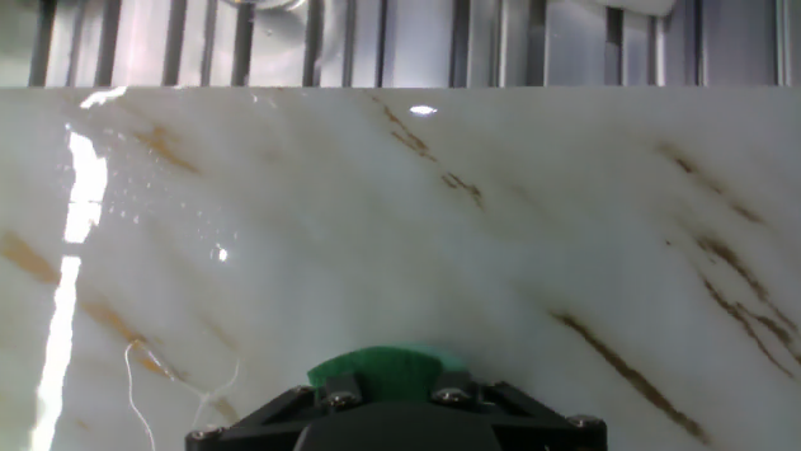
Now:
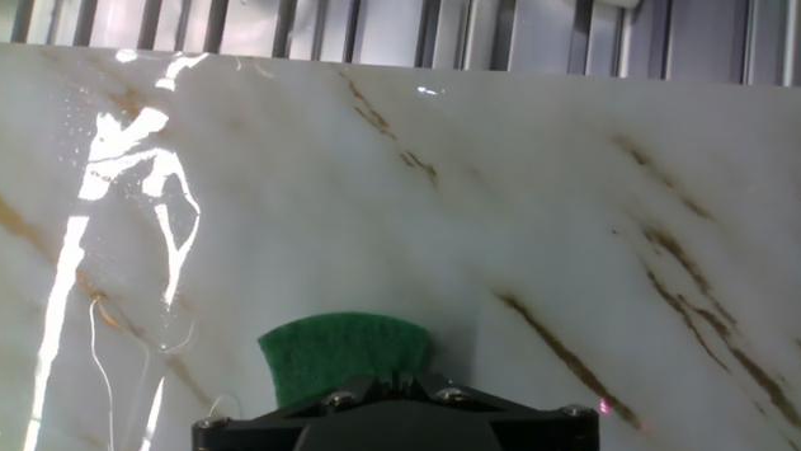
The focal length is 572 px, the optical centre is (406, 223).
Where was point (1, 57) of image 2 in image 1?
[21, 103]
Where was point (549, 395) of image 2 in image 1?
[613, 415]
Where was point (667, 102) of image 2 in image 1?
[708, 108]
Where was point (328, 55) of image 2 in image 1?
[359, 80]
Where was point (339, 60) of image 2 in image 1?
[371, 85]
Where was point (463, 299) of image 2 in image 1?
[517, 320]
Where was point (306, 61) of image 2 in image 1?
[338, 88]
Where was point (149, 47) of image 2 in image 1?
[173, 83]
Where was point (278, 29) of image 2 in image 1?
[306, 58]
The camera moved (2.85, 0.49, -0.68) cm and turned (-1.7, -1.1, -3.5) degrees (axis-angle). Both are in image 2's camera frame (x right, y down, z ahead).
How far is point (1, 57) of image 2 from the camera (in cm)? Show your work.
Same point in image 1: (21, 103)
Lens distortion: small
Corrected for the turn = (21, 103) rotated by (1.7, 1.1, 3.5) degrees = (43, 64)
Disparity in x = 43 − 1 = 42 px
Pixels from centre = 43 − 406 = -363 px
Depth = (focal length × move right − pixels from centre × move ahead) / disparity = (572 × 2.85 − (-363) × (-0.68)) / 42 = (1630.2 − 246.84) / 42 = 1383.36 / 42 = 32.9 cm
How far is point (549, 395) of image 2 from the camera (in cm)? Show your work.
Same point in image 1: (613, 415)
Lens distortion: small
Corrected for the turn = (613, 415) rotated by (1.7, 1.1, 3.5) degrees = (612, 410)
Disparity in x = 612 − 549 = 63 px
Pixels from centre = 612 − 406 = 206 px
Depth = (focal length × move right − pixels from centre × move ahead) / disparity = (572 × 2.85 − 206 × (-0.68)) / 63 = (1630.2 − (-140.08)) / 63 = 1770.28 / 63 = 28.1 cm
